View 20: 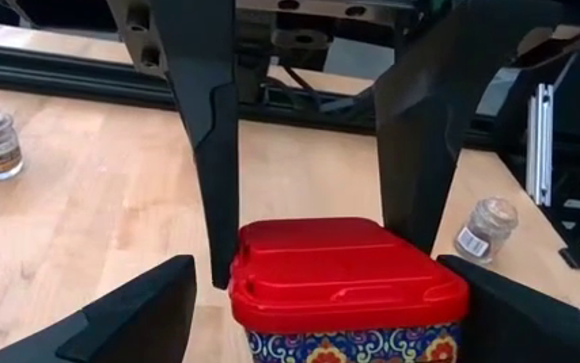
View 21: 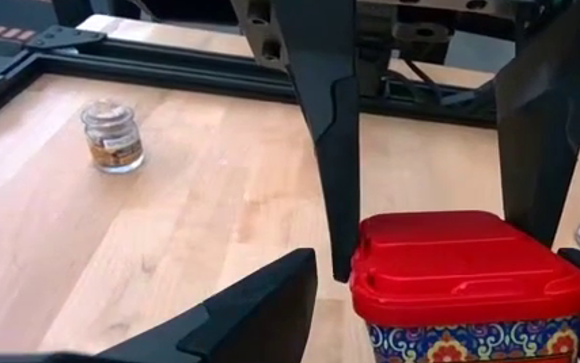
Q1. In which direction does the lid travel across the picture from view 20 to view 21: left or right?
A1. right

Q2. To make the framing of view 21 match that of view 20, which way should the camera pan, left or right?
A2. right

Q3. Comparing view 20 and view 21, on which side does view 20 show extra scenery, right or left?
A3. right

